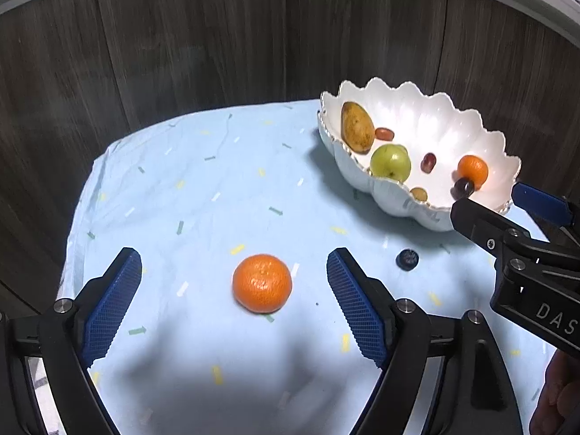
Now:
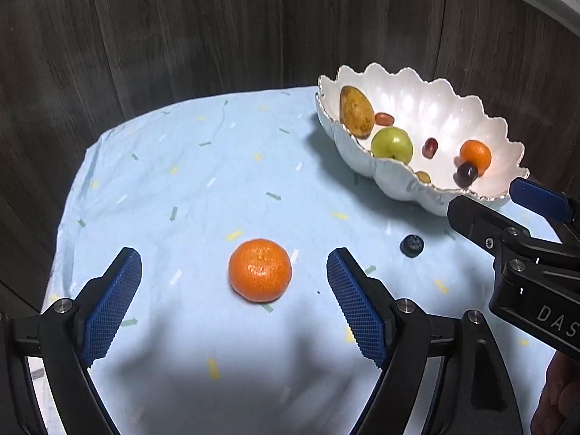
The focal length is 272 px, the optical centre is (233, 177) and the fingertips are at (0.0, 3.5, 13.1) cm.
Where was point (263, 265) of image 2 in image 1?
[265, 279]
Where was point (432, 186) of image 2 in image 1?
[427, 204]
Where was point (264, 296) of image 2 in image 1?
[266, 307]
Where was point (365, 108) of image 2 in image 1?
[365, 124]
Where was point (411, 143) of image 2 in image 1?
[409, 159]
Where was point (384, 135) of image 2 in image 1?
[384, 152]
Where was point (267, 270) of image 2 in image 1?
[269, 283]
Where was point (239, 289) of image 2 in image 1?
[242, 301]
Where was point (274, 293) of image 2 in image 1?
[275, 304]
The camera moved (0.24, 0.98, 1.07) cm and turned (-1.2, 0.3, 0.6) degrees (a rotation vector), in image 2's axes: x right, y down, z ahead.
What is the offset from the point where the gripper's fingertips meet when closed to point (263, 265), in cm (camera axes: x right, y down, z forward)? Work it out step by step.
In image 1: (265, 279)
Lens distortion: small
Corrected for the turn = (265, 279) rotated by (1.2, -0.3, -0.6) degrees = (264, 272)
Parallax in y = 272 - 265 = 7 px, too small to triangulate
Depth ≈ 17.1 cm
Right of the camera ≈ 1.9 cm
Down from the camera ≈ 5.8 cm
From the fingertips = (right, down, depth) - fingertips = (1.9, 5.8, 17.1) - (0.0, 3.5, 13.1) = (1.9, 2.3, 4.0) cm
Would closing now pinch that exact spot? no
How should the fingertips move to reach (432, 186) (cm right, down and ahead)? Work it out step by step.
In image 1: (427, 204)
Lens distortion: too large to triangulate
Depth ≈ 17.0 cm
Right of the camera ≈ 15.4 cm
Down from the camera ≈ 0.7 cm
From the fingertips = (right, down, depth) - fingertips = (15.4, 0.7, 17.0) - (0.0, 3.5, 13.1) = (15.4, -2.8, 3.9) cm
Would closing now pinch that exact spot? no
